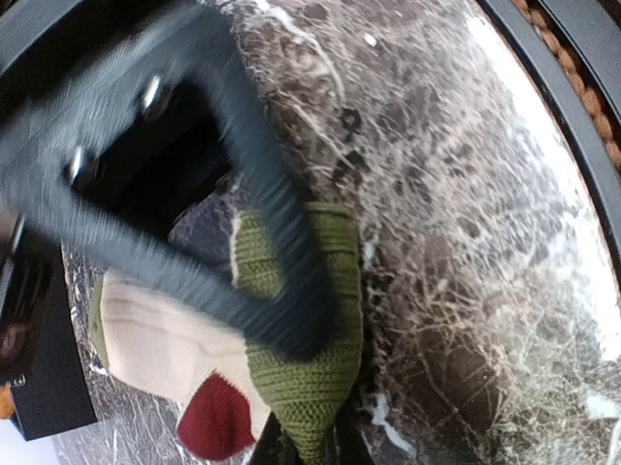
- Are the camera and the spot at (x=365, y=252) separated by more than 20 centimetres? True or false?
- False.
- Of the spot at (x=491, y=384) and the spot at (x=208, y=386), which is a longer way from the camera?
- The spot at (x=208, y=386).
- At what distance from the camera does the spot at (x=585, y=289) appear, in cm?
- 6.9 centimetres.
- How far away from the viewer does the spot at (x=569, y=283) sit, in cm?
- 7.2 centimetres.
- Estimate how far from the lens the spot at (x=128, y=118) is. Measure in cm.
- 6.3 centimetres.
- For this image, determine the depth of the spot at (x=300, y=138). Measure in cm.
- 12.1 centimetres.
